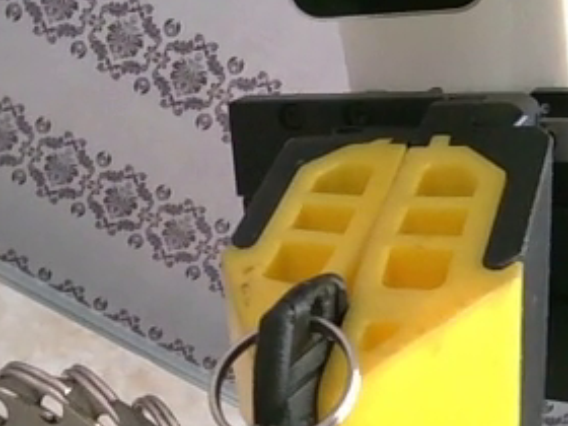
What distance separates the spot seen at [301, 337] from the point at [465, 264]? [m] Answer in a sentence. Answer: The Euclidean distance from the spot seen at [301, 337] to the point at [465, 264] measures 0.031 meters.
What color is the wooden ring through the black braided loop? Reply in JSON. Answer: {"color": "silver", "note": "the ring looks metal, not wooden"}
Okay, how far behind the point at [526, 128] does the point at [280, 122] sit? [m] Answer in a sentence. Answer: The depth of the point at [280, 122] exceeds that of the point at [526, 128] by 0.036 meters.
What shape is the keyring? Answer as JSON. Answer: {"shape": "circular"}
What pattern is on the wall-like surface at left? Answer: Dark ornate floral bands
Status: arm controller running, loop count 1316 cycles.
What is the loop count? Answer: The loop count is 1316 cycles.
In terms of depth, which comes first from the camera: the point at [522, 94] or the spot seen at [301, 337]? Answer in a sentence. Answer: Between the point at [522, 94] and the spot seen at [301, 337], the one that comes first in depth is the spot seen at [301, 337].
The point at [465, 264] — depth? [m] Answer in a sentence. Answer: The point at [465, 264] is at a depth of 0.126 meters.
